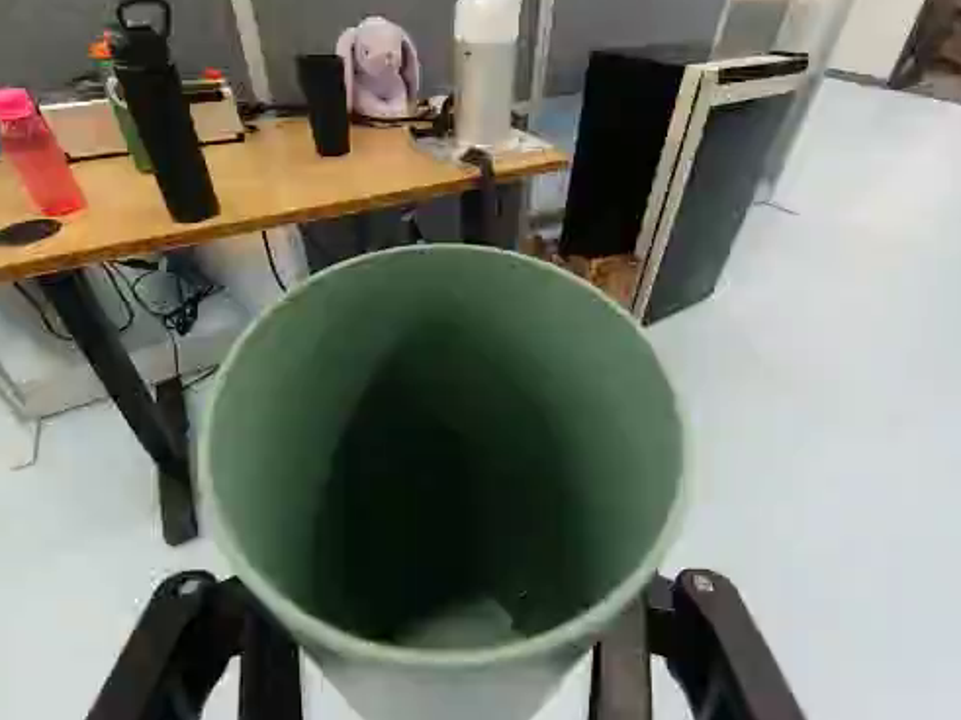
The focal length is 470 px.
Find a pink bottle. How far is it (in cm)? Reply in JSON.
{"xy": [42, 163], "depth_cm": 66.3}
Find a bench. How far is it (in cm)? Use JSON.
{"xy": [265, 192], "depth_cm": 79.6}
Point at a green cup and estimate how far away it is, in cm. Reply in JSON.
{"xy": [445, 466], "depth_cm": 16.1}
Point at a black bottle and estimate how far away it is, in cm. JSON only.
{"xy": [161, 126], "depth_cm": 60.8}
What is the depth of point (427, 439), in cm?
15.2
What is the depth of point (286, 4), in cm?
107.0
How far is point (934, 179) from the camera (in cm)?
294.0
